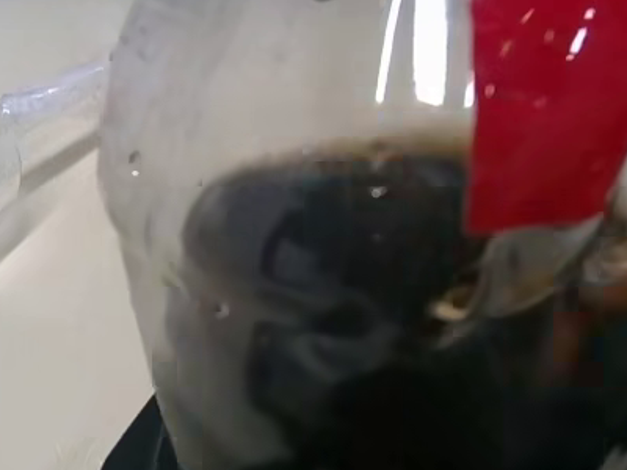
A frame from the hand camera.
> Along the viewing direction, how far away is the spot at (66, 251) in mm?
245 mm
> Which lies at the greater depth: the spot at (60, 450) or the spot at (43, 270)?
The spot at (43, 270)
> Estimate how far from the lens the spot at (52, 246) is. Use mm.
248 mm
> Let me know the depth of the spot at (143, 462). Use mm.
63 mm
